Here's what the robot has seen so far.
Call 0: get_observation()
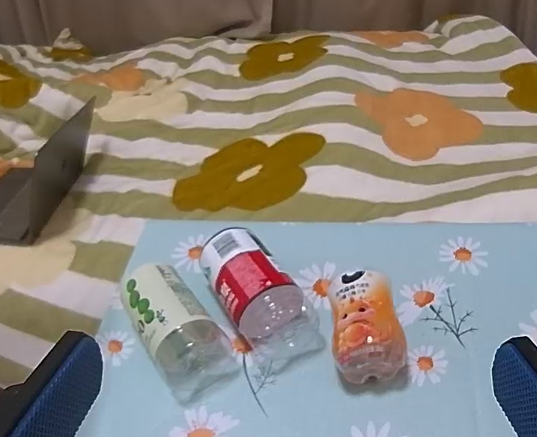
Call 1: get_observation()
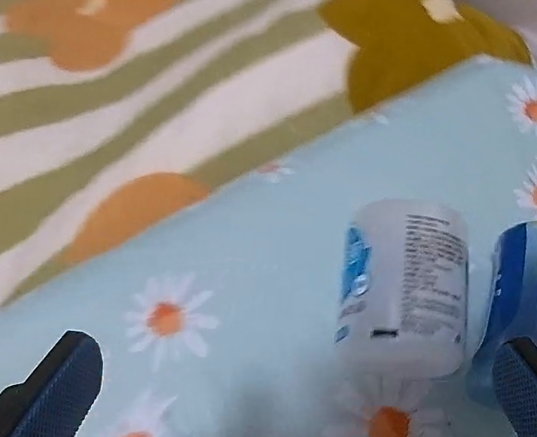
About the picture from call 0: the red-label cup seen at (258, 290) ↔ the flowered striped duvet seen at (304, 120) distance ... 65.7 centimeters
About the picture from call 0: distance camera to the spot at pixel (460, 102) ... 102.7 centimeters
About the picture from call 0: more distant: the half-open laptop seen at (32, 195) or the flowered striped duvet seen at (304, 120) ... the flowered striped duvet
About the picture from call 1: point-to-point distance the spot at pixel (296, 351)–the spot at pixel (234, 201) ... 9.7 centimeters
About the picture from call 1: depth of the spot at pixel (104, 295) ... 25.5 centimeters
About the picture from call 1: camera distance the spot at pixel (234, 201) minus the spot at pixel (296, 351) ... 4.3 centimeters
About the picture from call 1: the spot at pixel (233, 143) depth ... 42.8 centimeters
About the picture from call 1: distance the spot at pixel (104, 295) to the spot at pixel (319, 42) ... 32.9 centimeters
